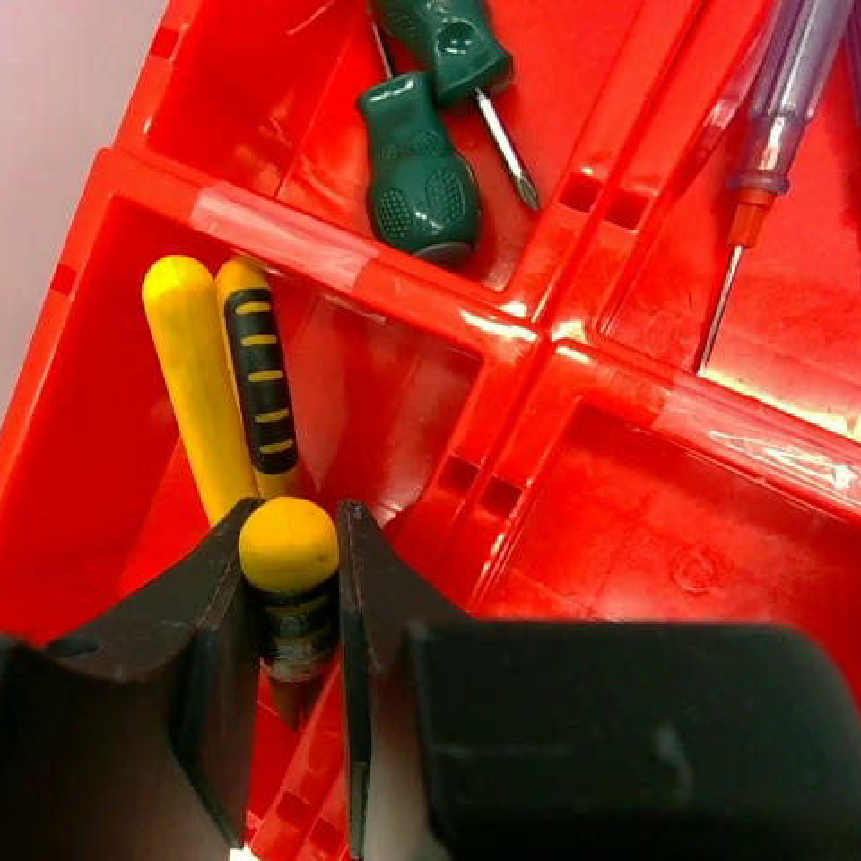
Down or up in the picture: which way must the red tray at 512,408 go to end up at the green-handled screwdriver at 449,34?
Up
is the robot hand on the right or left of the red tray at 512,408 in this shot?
Left
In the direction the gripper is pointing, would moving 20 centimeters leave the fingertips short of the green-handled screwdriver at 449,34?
No
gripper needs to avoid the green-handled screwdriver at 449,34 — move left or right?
Left
